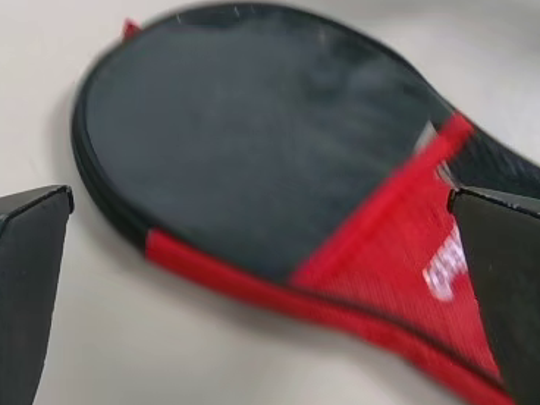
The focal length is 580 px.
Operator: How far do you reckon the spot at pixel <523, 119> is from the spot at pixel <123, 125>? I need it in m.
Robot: 0.204 meters.
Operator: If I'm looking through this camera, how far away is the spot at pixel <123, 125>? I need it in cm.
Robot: 26.0 centimeters.
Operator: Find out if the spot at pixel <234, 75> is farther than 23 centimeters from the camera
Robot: Yes.
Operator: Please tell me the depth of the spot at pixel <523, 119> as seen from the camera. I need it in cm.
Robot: 31.2 centimeters.
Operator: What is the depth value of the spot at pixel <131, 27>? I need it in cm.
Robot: 31.1 centimeters.
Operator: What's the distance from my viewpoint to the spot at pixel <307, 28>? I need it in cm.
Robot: 32.7 centimeters.
